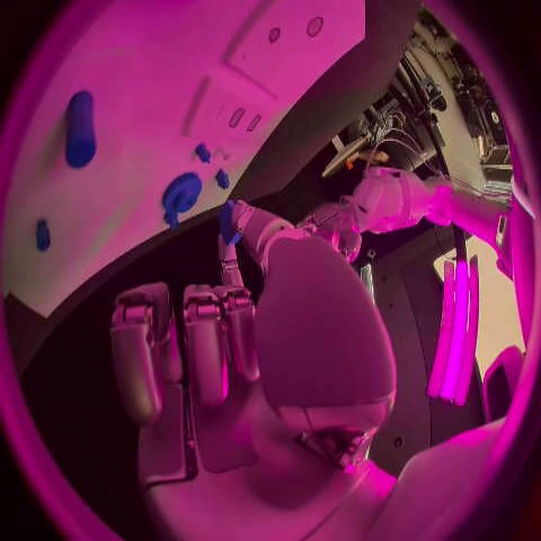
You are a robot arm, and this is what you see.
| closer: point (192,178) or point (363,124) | point (192,178) |
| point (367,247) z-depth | 233.0 centimeters |
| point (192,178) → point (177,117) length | 8.1 centimeters |
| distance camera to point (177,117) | 9.4 centimeters |
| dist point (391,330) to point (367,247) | 136.9 centimeters |
